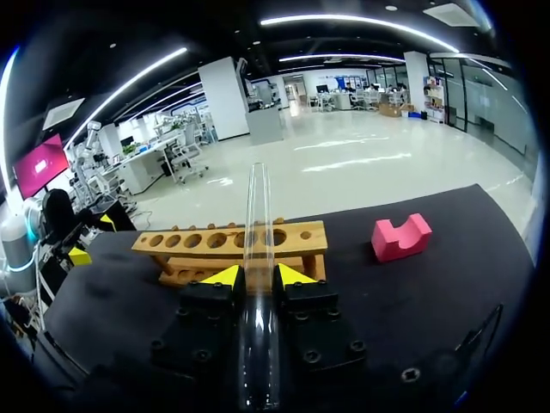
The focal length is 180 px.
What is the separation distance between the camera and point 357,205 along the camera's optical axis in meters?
1.513

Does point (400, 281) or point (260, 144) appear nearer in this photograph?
point (400, 281)

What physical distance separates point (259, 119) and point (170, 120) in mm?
2314

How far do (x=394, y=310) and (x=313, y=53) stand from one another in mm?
6570

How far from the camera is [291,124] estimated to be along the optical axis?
4616 millimetres

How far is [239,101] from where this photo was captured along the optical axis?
426.6 cm

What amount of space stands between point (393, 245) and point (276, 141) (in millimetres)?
3689

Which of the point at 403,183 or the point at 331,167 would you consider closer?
the point at 403,183

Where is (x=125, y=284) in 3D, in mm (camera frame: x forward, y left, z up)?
(236, 254, -155)

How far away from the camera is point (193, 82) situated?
185.14 inches

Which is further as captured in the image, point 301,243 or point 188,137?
point 188,137

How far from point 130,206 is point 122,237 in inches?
110.33

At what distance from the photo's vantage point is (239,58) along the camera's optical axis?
12.711 feet

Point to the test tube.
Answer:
(257, 215)

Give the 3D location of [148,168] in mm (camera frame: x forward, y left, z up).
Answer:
(3236, 2429, 675)

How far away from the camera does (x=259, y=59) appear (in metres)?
4.218

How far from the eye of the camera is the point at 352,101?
507.9 centimetres

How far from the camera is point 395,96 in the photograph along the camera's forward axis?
389.8 cm
